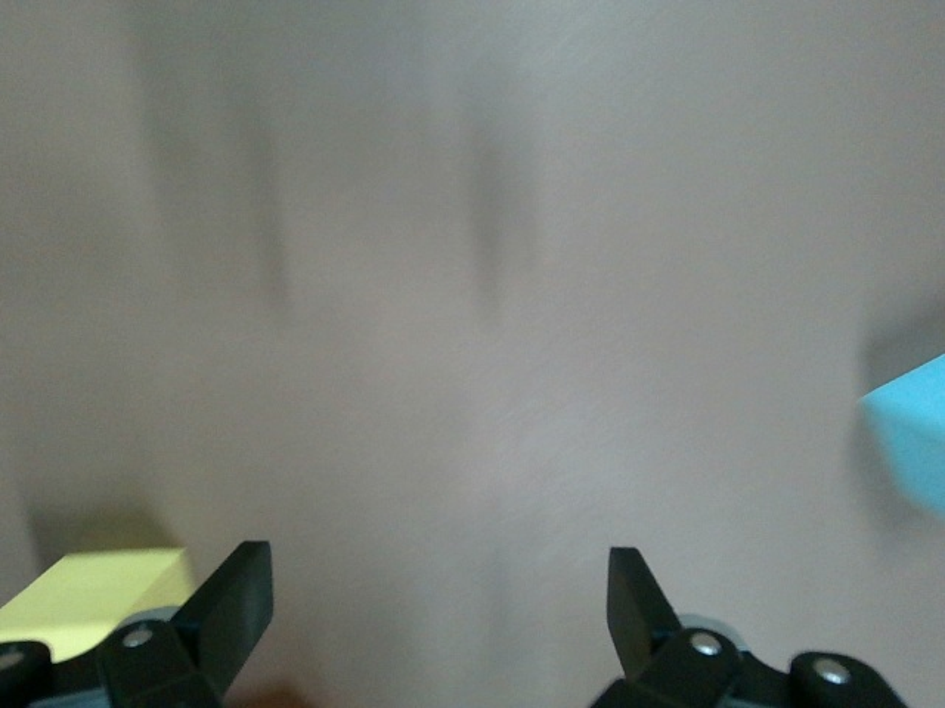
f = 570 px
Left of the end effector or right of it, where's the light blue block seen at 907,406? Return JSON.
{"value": "right"}
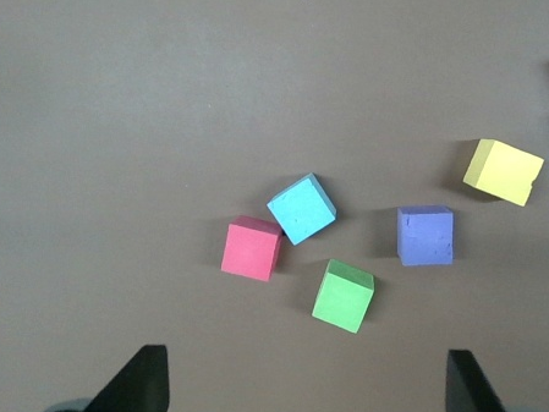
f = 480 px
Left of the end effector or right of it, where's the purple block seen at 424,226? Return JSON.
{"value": "right"}
